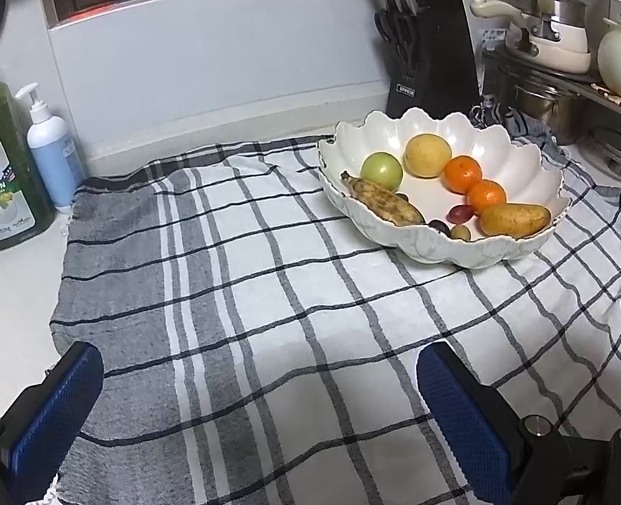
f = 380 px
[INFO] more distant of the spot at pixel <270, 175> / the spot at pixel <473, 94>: the spot at pixel <473, 94>
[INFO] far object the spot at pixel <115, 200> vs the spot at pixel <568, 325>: the spot at pixel <115, 200>
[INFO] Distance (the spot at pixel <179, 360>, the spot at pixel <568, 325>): 34.8 cm
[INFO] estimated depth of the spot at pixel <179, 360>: 28.7 cm
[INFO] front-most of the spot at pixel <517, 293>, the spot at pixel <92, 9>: the spot at pixel <517, 293>
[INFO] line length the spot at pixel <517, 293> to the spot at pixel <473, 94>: 40.9 cm
